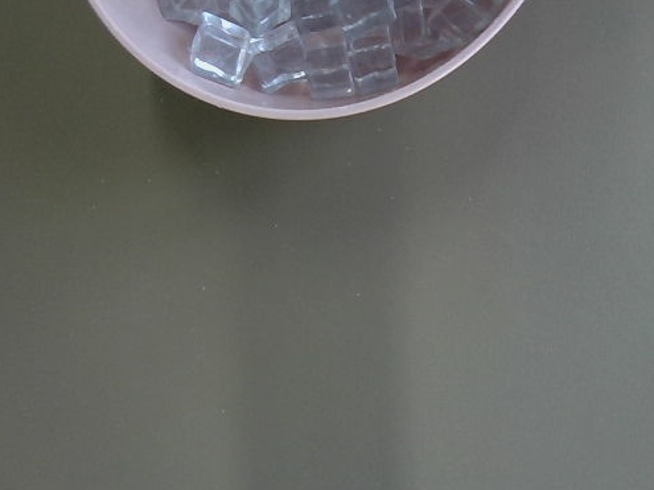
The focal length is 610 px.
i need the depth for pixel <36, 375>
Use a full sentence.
The camera sees pixel <36, 375> at a depth of 36.8 centimeters.
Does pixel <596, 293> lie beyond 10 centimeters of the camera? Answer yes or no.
yes
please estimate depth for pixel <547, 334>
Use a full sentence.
The depth at pixel <547, 334> is 30.7 centimeters.
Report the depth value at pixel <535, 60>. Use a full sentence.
Pixel <535, 60> appears at a camera distance of 29.7 centimeters.
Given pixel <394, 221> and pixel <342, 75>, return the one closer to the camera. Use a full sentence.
Of the two, pixel <394, 221> and pixel <342, 75>, the one nearest the camera is pixel <342, 75>.
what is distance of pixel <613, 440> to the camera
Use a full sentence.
Relative to the camera, pixel <613, 440> sits at a depth of 30.5 centimeters.
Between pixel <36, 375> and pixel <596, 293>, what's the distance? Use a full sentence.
distance from pixel <36, 375> to pixel <596, 293> is roughly 31.5 centimeters
